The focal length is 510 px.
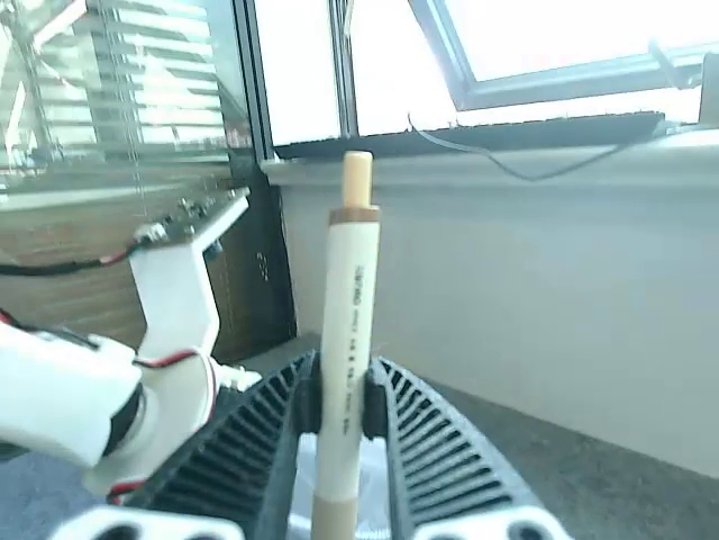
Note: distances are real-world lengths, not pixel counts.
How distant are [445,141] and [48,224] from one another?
1.469 feet

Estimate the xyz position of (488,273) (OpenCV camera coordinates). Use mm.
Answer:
(118, 4, 521)

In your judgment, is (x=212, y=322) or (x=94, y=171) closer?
(x=212, y=322)

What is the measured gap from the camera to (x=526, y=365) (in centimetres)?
52.5

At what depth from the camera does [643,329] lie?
0.430 metres

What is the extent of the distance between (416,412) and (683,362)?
15.73 inches

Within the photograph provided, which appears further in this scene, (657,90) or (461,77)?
(461,77)

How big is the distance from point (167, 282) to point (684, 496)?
436mm

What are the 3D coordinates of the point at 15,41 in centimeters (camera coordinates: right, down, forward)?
(-37.3, -23.9, 52.3)

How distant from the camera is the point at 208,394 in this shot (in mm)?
165

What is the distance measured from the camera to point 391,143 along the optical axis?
51.9 cm

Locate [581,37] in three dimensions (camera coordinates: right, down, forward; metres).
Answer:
(0.321, -0.359, 0.785)

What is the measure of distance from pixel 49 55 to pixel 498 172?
19.39 inches

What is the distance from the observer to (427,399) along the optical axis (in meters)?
0.107

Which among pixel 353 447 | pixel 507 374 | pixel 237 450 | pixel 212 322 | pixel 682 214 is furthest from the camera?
pixel 507 374

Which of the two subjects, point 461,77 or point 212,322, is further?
point 461,77

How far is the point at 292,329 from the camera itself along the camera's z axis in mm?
792

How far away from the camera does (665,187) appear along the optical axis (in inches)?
14.91

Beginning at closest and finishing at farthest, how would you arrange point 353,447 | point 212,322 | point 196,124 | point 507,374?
1. point 353,447
2. point 212,322
3. point 507,374
4. point 196,124

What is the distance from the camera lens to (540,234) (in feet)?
1.527

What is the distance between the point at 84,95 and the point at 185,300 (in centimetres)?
51.4

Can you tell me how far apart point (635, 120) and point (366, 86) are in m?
0.522

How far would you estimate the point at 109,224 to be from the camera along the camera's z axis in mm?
612
